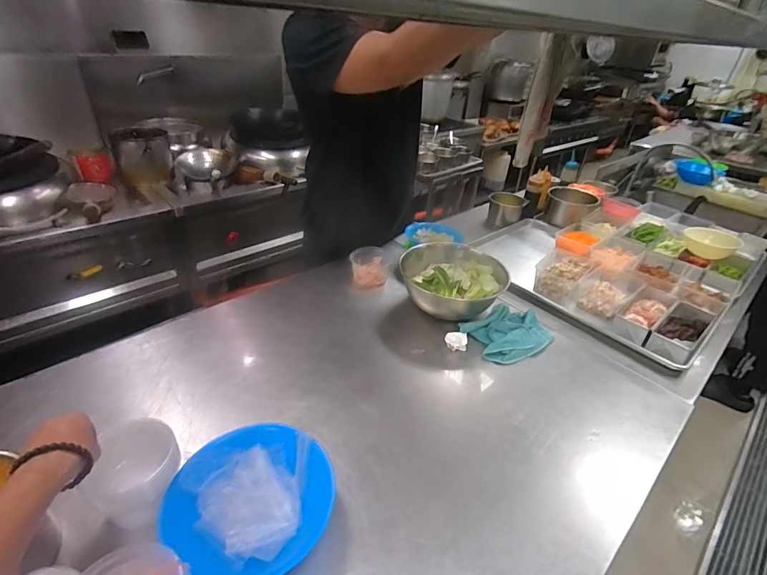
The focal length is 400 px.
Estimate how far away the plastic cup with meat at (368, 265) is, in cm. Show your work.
Edges: (369, 246), (369, 288)
Real size ≈ 11.9 cm
Size in pixels = 288 - 246 = 42 px
Depth = focal length × real size / size in pixels = 400 × 11.9 / 42 = 113.3 cm
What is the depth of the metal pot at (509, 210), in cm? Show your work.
Edges: (488, 202), (527, 202)
Real size ≈ 15.0 cm
Size in pixels = 527 - 488 = 39 px
Depth = focal length × real size / size in pixels = 400 × 15.0 / 39 = 153.8 cm
